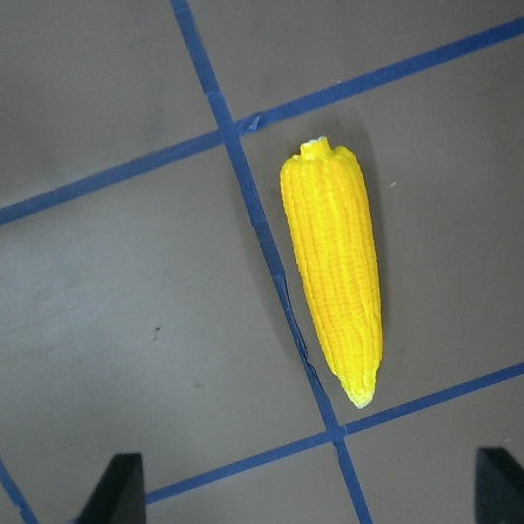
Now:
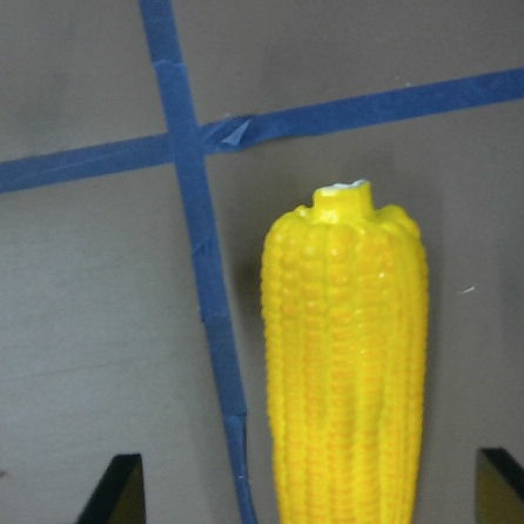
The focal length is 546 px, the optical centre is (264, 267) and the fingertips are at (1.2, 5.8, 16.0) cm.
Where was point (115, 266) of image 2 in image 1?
[203, 204]
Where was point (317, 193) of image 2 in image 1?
[302, 146]
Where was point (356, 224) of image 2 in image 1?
[323, 158]
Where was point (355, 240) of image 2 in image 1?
[323, 166]
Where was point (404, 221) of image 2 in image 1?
[347, 152]
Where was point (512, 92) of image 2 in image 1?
[394, 76]
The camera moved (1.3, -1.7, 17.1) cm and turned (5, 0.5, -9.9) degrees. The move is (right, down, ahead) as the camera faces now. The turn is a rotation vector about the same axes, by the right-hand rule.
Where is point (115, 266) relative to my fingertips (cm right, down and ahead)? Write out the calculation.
Match in image 1: (203, 204)
Lens distortion: small
Without the rotation = (203, 204) rotated by (-5, -0.5, 9.9) degrees = (206, 242)
Parallax in x = 206 − 115 = 91 px
Pixels from centre = 206 − 264 = -58 px
Depth = (focal length × move right − pixels from centre × move ahead) / parallax = (546 × 1.3 − (-58) × 17.1) / 91 = (709.8 − (-991.8)) / 91 = 1701.6 / 91 = 18.7 cm
Right of the camera = (x − centre x) × depth / focal length = (115 − 264) × 18.7 / 546 = -5.1 cm
Down from the camera = (y − centre y) × depth / focal length = (266 − 267) × 18.7 / 546 = 0.0 cm
From the fingertips = (right, down, depth) − fingertips = (-5.1, 0.0, 18.7) − (1.2, 5.8, 16.0) = (-6.3, -5.8, 2.7) cm
Between the fingers? no
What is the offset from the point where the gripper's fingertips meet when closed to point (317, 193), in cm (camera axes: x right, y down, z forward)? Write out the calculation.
Match in image 1: (302, 146)
Lens distortion: small, but the parallax is too slight for a reliable depth
Depth ≈ 16.3 cm
Right of the camera = (x − centre x) × depth / focal length = (317 − 264) × 16.3 / 546 = 1.6 cm
Down from the camera = (y − centre y) × depth / focal length = (193 − 267) × 16.3 / 546 = -2.2 cm
From the fingertips = (right, down, depth) − fingertips = (1.6, -2.2, 16.3) − (1.2, 5.8, 16.0) = (0.4, -8.0, 0.3) cm
Between the fingers? no
